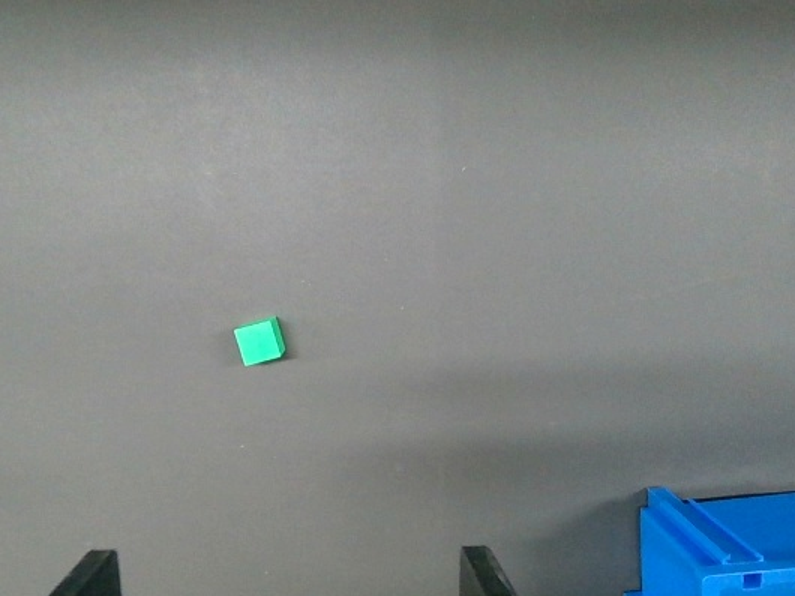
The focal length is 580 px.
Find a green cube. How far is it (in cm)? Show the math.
Position in the image: (258, 338)
Endpoints: (238, 348), (280, 336)
Size in the image = √((280 - 238)² + (348 - 336)²) = 44 px
Real size ≈ 4.1 cm
Depth = focal length · real size / size in the image = 580 · 4.1 / 44 = 54.0 cm
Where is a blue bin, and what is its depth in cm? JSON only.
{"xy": [722, 562], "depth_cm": 45.3}
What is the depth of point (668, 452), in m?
0.566
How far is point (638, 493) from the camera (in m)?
0.577
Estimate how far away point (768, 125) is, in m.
0.497
